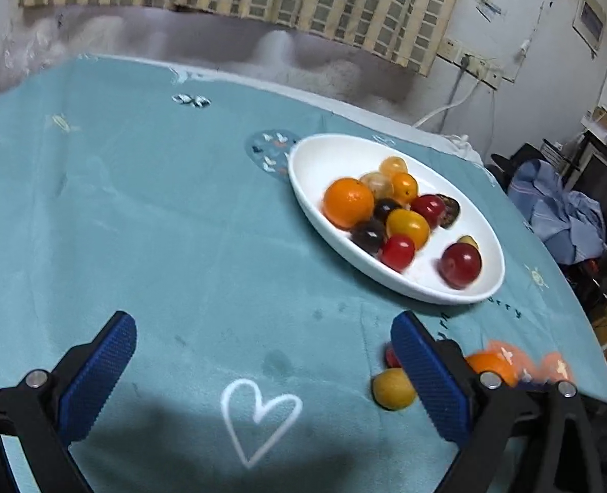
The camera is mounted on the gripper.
From the camera, how far is the surface at column 262, row 6? Tell me briefly.
Roughly 698 mm from the viewpoint.
Next: the surface at column 108, row 63 or the surface at column 503, row 101, which is closer to the camera? Tell me briefly.
The surface at column 108, row 63, by the look of it.
How much distance separates the camera from the surface at column 280, row 91? Tell me briefly.
Its depth is about 534 mm.
